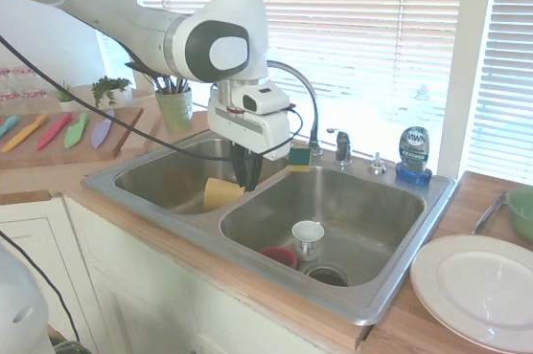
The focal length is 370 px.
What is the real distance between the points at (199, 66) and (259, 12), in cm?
13.7
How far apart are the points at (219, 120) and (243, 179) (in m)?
0.122
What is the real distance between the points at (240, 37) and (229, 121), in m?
0.185
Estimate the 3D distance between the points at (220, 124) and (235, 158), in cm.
6.9
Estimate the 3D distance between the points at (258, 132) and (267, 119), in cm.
4.0
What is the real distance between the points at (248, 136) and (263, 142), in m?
0.039
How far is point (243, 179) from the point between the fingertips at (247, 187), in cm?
1.8
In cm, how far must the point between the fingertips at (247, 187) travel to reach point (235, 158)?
6.3
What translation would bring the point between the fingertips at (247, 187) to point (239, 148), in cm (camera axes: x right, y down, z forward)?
-1.1, -7.4, -3.7
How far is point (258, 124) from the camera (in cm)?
61.8
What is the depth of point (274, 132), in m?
0.595
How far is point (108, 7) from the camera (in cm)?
49.3
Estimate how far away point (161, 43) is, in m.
0.522
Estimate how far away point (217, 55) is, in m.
0.510
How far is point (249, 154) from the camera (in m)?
0.670
